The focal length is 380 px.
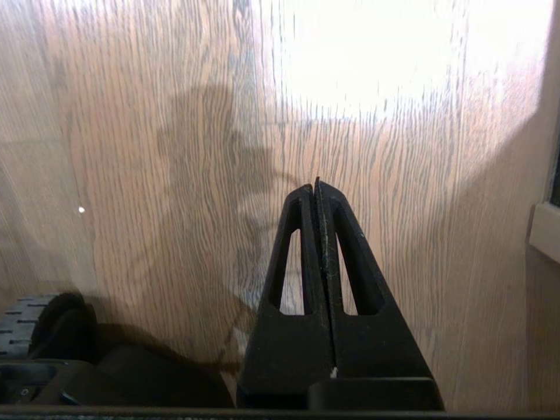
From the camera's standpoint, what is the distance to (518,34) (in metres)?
0.439

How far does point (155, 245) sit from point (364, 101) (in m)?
0.336

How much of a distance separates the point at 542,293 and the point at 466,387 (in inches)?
7.25

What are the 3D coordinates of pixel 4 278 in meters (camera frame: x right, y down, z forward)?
(-0.397, 0.099, 0.537)

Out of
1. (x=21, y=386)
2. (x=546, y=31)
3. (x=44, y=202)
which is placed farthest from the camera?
(x=44, y=202)

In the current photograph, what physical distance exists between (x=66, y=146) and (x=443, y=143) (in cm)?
48.1

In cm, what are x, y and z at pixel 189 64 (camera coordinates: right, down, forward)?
(-11.0, -17.5, 44.8)

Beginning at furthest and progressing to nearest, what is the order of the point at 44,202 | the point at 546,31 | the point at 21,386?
1. the point at 44,202
2. the point at 546,31
3. the point at 21,386

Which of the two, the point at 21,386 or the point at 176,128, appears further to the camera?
the point at 176,128

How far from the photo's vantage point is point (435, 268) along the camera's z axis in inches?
20.58

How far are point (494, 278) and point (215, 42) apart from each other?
48.7cm

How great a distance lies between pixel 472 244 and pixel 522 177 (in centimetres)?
10.7

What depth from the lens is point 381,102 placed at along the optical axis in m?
0.460

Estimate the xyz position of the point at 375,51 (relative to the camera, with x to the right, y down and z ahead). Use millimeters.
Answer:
(112, -189, 444)

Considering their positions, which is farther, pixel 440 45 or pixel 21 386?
pixel 440 45

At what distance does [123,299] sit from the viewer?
544mm

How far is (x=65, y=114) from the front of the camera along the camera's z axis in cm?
46.6

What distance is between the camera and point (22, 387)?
1.176 feet

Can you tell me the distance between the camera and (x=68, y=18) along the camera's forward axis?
0.433 meters

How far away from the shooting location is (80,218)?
507 mm

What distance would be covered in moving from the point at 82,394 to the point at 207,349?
24.0 cm

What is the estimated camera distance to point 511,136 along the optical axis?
0.471 metres
